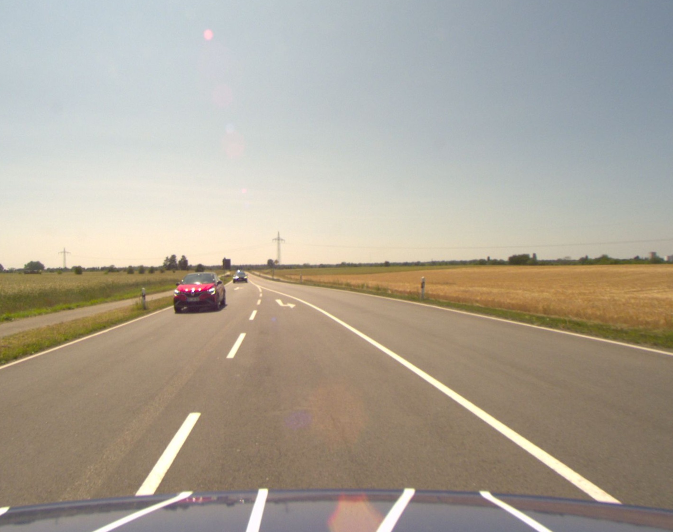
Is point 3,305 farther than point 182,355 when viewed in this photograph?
Yes

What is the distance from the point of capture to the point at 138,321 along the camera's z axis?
14.7 meters

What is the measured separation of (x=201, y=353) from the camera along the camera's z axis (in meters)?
8.64

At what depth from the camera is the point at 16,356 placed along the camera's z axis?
8.13m

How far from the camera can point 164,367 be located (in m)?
7.34

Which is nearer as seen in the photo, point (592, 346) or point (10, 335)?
point (592, 346)

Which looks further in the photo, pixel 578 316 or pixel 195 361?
pixel 578 316

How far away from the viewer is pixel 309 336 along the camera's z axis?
1062 cm

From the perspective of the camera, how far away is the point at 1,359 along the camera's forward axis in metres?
7.88

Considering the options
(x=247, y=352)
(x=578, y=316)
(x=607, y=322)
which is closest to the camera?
(x=247, y=352)

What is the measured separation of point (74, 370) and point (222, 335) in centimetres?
424

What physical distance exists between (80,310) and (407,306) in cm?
1572

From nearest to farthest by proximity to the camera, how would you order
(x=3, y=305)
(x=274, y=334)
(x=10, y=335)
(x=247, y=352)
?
(x=247, y=352)
(x=274, y=334)
(x=10, y=335)
(x=3, y=305)

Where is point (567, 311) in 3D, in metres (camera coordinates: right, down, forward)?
(10.33, 2.13, 22.15)

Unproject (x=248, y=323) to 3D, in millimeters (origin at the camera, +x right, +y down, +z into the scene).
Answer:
(-2895, 1807, 13370)

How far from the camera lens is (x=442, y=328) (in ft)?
38.2

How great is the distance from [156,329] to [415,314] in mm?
8335

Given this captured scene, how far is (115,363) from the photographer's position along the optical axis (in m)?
7.79

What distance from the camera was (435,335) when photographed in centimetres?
1056

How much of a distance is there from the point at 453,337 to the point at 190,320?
28.8ft

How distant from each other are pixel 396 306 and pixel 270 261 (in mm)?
51950

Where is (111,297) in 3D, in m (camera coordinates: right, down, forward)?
(-16.16, 2.24, 28.54)

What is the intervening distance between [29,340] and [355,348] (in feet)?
28.0
